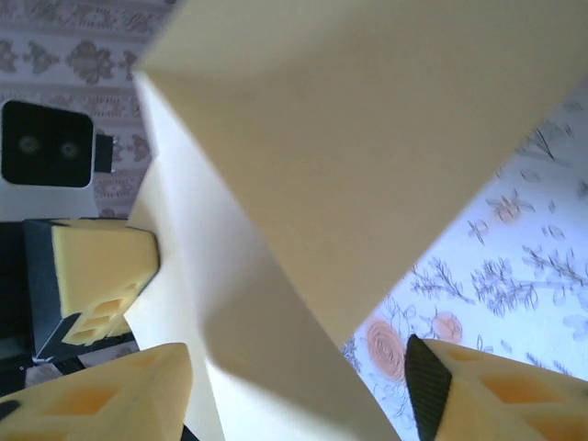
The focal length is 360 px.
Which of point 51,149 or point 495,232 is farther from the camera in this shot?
point 51,149

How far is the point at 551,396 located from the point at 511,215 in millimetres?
101

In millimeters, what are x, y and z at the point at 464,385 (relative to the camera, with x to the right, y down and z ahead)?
(31, 30, 66)

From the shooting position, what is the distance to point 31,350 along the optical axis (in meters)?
0.160

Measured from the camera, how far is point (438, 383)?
7.6 cm

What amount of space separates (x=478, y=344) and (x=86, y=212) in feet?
0.715

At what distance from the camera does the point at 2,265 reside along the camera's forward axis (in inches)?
5.75

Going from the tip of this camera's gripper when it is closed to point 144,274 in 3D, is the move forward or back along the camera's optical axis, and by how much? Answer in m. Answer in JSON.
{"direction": "forward", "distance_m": 0.042}

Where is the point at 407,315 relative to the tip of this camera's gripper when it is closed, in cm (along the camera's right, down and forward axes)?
(6.4, 2.0, 11.6)

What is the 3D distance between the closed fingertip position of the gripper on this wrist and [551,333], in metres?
0.108

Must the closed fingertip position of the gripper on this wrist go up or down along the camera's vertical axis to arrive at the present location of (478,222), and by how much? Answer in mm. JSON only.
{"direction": "up", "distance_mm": 34}

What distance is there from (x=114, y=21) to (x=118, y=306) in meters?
0.626

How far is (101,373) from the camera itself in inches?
2.85

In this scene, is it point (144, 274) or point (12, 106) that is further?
point (12, 106)

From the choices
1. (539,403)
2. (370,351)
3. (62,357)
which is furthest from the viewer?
(370,351)

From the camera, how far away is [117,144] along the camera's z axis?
63.6cm

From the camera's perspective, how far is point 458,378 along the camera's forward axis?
0.068m

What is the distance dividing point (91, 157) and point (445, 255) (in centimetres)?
19.7

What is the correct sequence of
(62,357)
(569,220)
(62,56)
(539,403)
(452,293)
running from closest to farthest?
1. (539,403)
2. (569,220)
3. (62,357)
4. (452,293)
5. (62,56)

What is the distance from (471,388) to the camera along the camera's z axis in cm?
6.4

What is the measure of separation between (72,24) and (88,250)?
61.8cm

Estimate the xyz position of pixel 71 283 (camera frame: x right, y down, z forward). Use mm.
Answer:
(-79, 22, 125)

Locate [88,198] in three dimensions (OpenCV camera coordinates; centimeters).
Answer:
(-11.9, -1.2, 20.3)

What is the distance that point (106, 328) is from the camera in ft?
0.504

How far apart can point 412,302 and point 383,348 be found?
46 millimetres

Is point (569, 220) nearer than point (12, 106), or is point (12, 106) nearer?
point (569, 220)

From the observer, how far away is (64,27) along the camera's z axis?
0.567 meters
